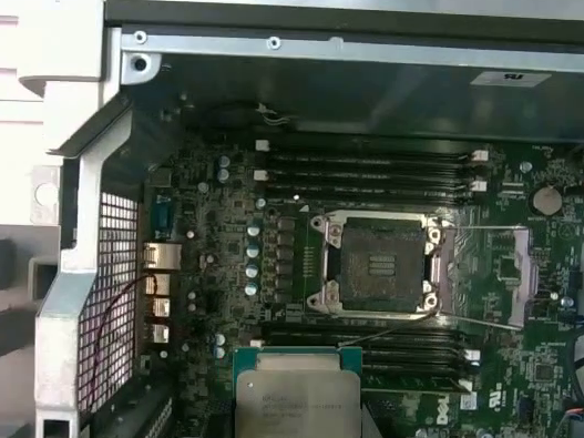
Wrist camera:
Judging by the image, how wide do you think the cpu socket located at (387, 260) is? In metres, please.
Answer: I'd say 0.087 m.
